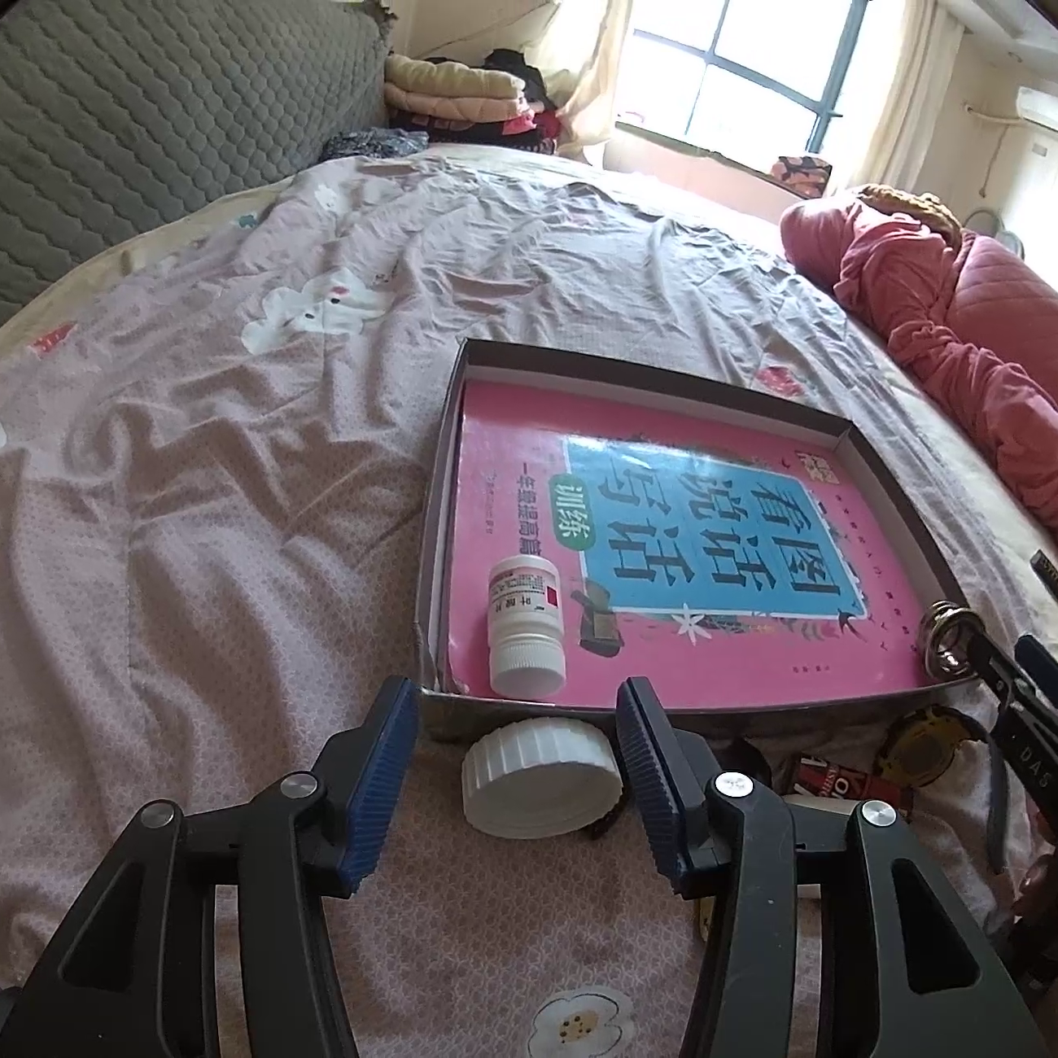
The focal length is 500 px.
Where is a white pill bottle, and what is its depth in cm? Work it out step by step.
Location: (527, 659)
Edge pixels: (488, 629), (563, 626)
Apparent size = sqrt((563 - 488)^2 + (629 - 626)^2) = 75 px
Actual size ≈ 2.5 cm
Depth = focal length * actual size / apparent size = 500 * 2.5 / 75 = 16.7 cm
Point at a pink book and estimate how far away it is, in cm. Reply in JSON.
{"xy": [726, 567], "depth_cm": 23.3}
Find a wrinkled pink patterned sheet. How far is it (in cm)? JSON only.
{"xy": [147, 545], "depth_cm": 18.2}
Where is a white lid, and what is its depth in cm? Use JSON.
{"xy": [545, 776], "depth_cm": 13.1}
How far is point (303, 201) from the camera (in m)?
0.467
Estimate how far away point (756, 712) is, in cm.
15.1
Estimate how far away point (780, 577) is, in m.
0.236
